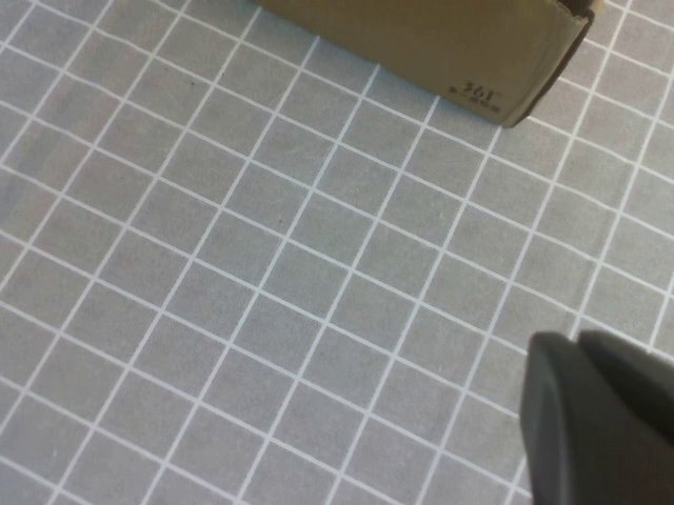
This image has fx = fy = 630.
3D distance between the surface at 233,208 and the surface at 613,319 (centimeters) ... 26
3D distance between the surface at 37,425 and the surface at 244,331 (centimeters) ... 13
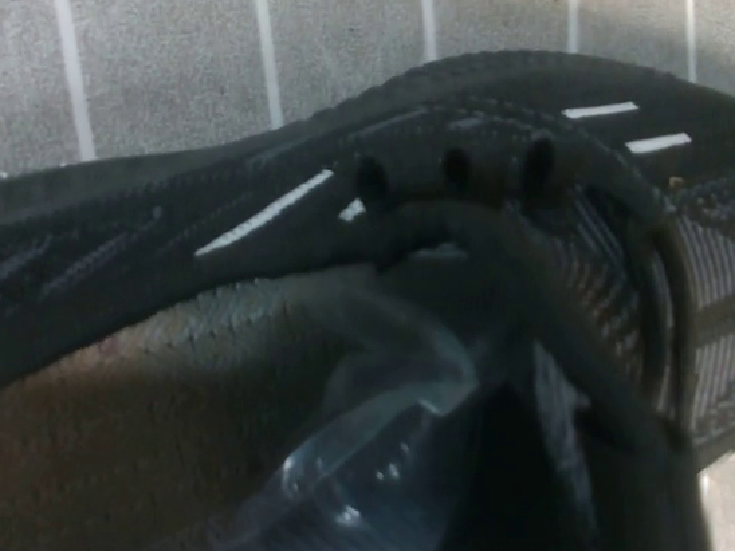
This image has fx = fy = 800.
3D distance between the surface at 38,101 and the surface at 718,4 (centimeters) ... 17
3D distance between the surface at 671,65 and the surface at 352,48 (centimeters) ... 9
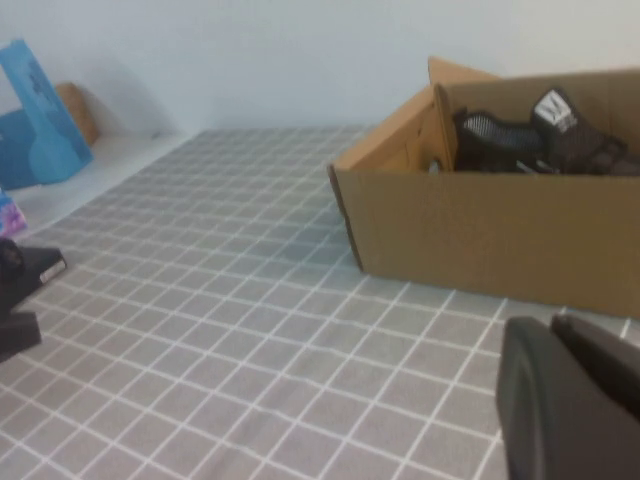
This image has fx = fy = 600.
3D distance between the surface at 152,168 and the surface at 541,198 (centimeters) ... 86
3D distance between the surface at 80,95 and the surface at 264,415 (centimeters) ... 118
